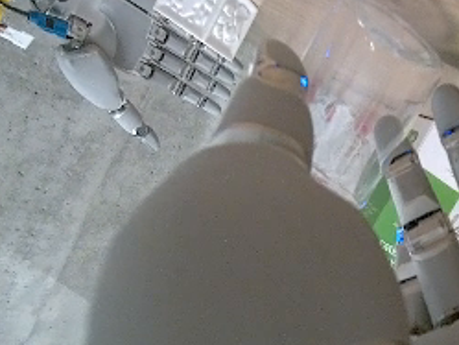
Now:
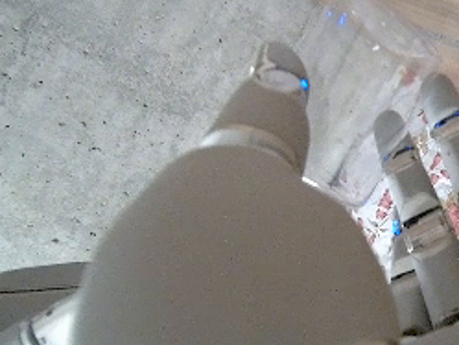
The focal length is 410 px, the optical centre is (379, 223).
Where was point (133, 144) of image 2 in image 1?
[26, 128]
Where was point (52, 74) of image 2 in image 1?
out of view
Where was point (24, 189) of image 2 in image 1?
out of view
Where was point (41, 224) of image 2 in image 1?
out of view
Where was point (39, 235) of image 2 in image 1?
out of view
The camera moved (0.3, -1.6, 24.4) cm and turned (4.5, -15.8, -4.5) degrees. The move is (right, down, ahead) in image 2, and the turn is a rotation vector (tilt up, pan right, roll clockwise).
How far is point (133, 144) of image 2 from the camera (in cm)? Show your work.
Match in image 1: (26, 128)
Lens distortion: small, but non-square pixels can throw off triangulation
Estimated depth ≈ 71.9 cm
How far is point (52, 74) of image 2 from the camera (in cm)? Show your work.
Match in image 1: out of view, so can't triangulate
Estimated depth ≈ 61.4 cm
